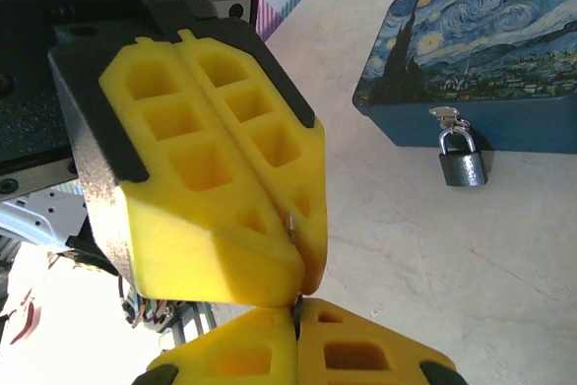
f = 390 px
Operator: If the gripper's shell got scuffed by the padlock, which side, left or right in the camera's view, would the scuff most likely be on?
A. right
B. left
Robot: A
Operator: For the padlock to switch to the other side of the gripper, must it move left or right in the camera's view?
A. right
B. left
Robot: B
